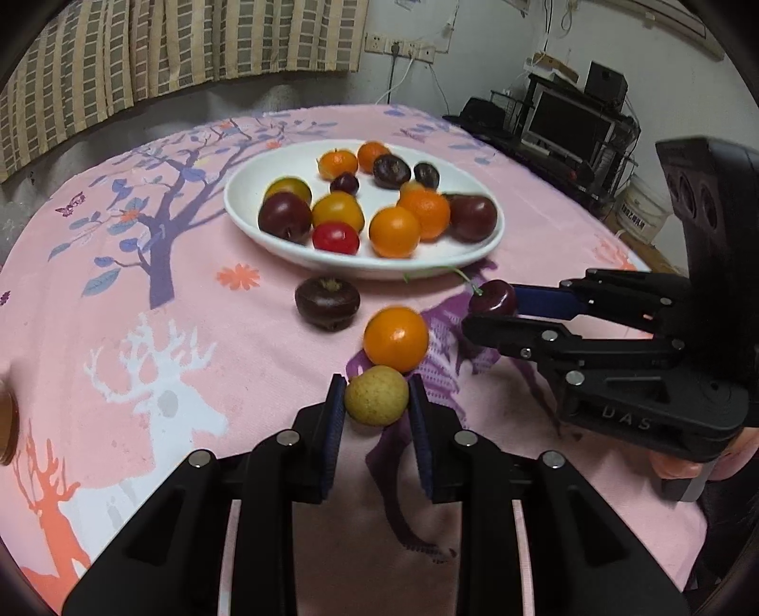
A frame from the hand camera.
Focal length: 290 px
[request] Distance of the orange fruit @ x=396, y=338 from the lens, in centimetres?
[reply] Depth: 14.4 centimetres.
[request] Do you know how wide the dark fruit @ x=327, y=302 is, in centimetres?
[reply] Close to 3.6 centimetres.
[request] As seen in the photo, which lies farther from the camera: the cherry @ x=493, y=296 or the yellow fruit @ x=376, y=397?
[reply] My answer is the cherry.
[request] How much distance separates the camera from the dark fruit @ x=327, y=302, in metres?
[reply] About 0.157 metres from the camera.
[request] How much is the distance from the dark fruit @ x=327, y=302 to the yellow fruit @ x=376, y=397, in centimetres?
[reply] 6.8 centimetres or so.
